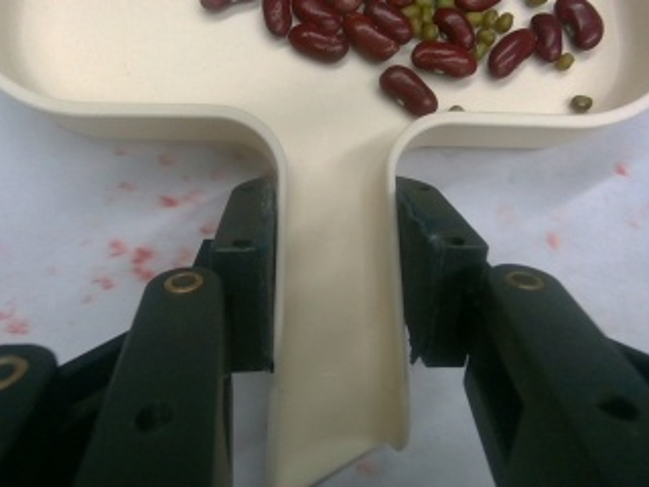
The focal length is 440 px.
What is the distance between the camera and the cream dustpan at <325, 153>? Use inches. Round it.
4 in

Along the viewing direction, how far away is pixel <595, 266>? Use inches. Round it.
5 in

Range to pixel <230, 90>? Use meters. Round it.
0.11 m

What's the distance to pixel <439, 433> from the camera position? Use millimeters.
106 mm

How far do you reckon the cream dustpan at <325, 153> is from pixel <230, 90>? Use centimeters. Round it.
3 cm

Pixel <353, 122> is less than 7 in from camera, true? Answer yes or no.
yes

